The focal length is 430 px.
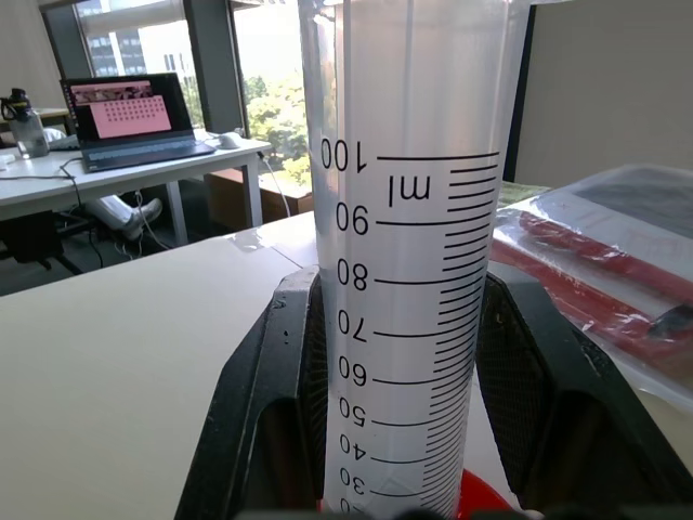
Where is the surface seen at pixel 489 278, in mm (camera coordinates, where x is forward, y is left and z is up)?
(82, -29, -4)

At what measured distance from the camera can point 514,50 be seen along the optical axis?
0.214ft

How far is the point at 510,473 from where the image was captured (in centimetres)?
7.4

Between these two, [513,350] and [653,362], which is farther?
[653,362]

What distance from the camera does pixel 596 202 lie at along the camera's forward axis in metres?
0.406

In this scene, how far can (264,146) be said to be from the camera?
109.7 cm

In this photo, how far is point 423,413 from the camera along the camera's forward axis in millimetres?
84

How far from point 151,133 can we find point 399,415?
123.1cm

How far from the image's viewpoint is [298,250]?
0.525 meters

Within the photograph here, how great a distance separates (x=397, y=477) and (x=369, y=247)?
0.052 m

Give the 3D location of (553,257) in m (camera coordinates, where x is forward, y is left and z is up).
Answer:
(0.352, -0.176, 0.000)

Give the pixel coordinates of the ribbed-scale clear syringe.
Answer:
[406, 272]

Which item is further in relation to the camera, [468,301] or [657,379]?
[657,379]

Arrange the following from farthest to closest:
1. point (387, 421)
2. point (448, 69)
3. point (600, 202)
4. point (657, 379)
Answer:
1. point (600, 202)
2. point (657, 379)
3. point (387, 421)
4. point (448, 69)

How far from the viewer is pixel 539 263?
1.160 feet

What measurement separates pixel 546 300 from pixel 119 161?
1.152m

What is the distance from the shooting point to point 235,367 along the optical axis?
2.64 inches

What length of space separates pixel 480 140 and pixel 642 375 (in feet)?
0.950
